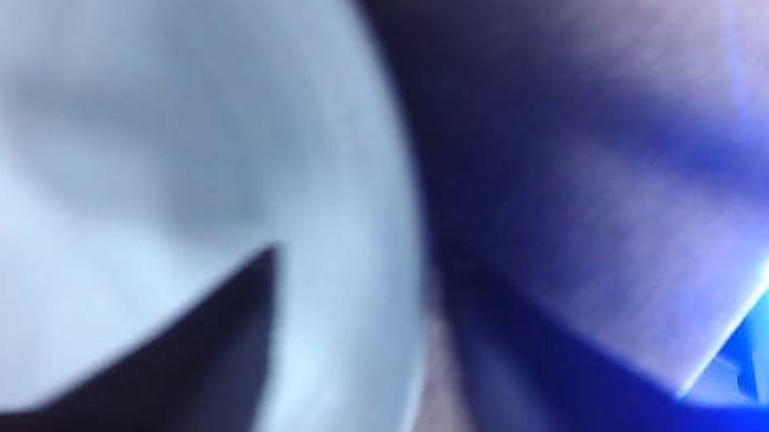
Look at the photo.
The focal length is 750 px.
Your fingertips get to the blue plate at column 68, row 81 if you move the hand 6 cm left, 3 cm up and 2 cm forward.
